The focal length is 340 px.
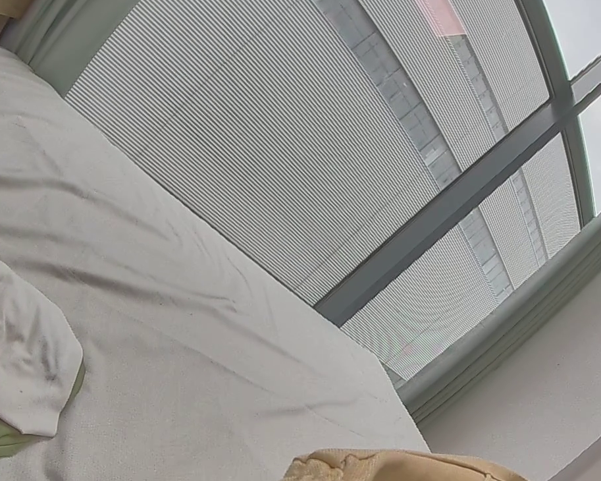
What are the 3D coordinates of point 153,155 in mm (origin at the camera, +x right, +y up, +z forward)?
(-490, 296, 1128)

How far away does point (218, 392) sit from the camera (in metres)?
0.492

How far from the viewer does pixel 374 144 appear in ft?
4.458

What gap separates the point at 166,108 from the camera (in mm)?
1091

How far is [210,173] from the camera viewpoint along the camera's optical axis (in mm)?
1219

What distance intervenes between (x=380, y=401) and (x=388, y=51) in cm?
129.3

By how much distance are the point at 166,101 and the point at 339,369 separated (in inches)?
40.70

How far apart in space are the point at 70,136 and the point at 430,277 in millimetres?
1523

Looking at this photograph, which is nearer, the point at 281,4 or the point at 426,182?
the point at 281,4

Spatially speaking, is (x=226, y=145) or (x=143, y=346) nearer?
(x=143, y=346)

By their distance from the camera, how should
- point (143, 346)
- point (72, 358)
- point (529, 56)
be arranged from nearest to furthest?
point (72, 358)
point (143, 346)
point (529, 56)

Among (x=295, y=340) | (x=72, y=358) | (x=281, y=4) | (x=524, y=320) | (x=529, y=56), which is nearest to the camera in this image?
(x=72, y=358)

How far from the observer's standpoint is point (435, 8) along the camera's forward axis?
117.5cm

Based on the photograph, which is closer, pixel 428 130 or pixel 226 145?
pixel 226 145

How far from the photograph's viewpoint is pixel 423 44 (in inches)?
48.45

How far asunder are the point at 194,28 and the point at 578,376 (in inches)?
96.34

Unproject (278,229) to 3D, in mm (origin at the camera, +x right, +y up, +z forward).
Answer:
(-87, 45, 1386)

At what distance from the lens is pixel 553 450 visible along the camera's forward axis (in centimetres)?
133.4

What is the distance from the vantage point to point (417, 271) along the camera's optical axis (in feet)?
5.150

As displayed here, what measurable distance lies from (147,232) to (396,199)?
3.577 ft

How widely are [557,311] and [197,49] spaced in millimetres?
2329

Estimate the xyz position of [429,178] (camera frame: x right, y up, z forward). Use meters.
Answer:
(0.575, 0.294, 1.500)

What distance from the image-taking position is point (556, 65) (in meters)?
1.360
